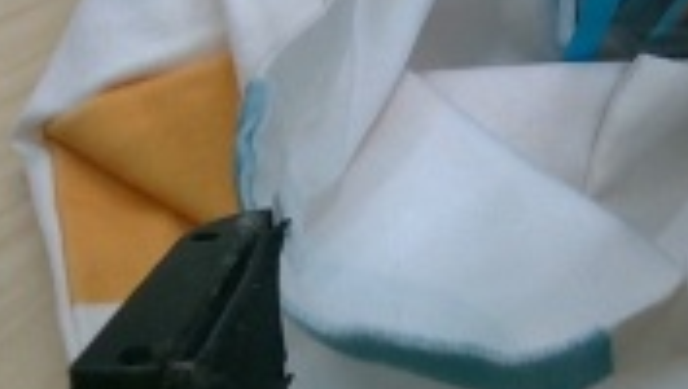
1. In terms of depth, which comes first from the camera: pixel (x=137, y=68) or pixel (x=472, y=355)?
pixel (x=472, y=355)
2. In terms of depth, which comes first from the camera: pixel (x=118, y=231) or pixel (x=106, y=359)?
pixel (x=106, y=359)
3. Can you measure pixel (x=472, y=355) to pixel (x=106, y=359), in inches? Number only.
4.3
